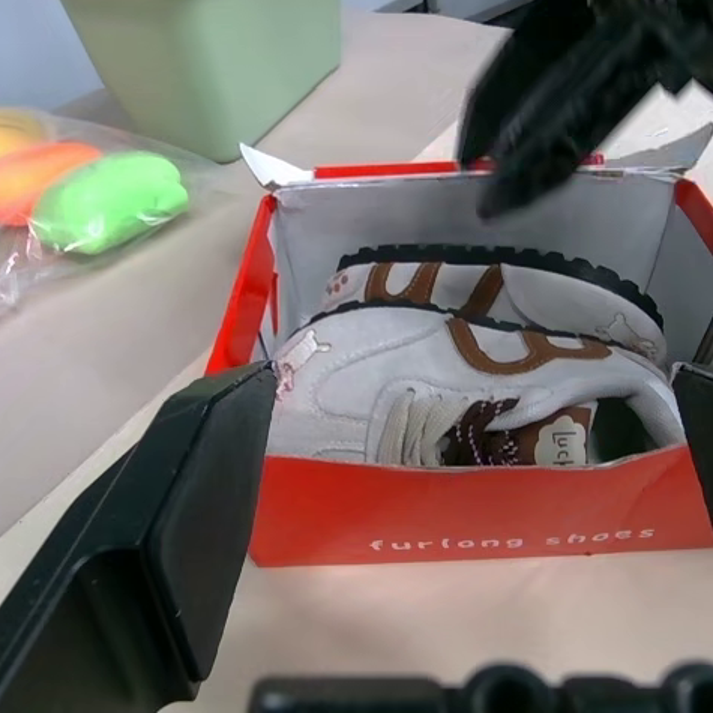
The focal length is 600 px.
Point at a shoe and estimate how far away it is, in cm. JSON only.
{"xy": [550, 291], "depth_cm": 23.3}
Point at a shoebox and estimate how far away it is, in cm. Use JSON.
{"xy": [629, 216], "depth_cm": 27.0}
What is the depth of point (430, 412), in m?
0.197
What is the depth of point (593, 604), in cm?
20.3
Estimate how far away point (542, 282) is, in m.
0.234
